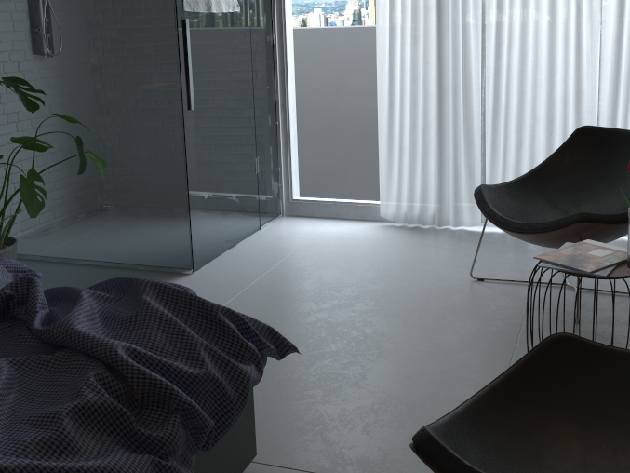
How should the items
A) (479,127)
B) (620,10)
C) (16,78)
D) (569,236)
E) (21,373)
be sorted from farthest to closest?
(479,127) → (620,10) → (16,78) → (569,236) → (21,373)

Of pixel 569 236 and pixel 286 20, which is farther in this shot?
pixel 286 20

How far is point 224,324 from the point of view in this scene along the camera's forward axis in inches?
79.0

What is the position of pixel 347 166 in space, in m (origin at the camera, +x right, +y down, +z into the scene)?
(0.20, -0.44, 5.09)

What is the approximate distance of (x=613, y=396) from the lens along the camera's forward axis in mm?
2031

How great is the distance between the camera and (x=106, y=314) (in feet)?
6.58

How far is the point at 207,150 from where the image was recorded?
4229 millimetres

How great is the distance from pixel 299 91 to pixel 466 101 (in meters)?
1.08

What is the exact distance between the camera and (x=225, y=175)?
14.6 ft

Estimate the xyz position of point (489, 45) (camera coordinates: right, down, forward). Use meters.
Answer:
(0.97, -1.06, 4.50)

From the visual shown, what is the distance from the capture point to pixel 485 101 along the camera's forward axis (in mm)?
4568

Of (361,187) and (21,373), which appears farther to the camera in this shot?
(361,187)

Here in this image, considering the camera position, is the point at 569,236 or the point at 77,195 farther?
the point at 77,195

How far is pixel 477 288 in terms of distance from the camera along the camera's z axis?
3.85 meters

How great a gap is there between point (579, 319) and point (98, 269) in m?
2.45

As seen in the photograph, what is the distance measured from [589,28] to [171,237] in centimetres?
244

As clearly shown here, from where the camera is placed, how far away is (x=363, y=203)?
5.07 metres

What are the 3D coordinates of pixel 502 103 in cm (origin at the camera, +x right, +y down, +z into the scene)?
(105, -74, 457)

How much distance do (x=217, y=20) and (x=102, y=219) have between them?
1.20 m

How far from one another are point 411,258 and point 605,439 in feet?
7.86

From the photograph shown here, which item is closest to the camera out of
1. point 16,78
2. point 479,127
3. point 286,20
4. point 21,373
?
point 21,373

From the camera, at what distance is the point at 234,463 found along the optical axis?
2301mm

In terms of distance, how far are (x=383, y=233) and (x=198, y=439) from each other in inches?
122
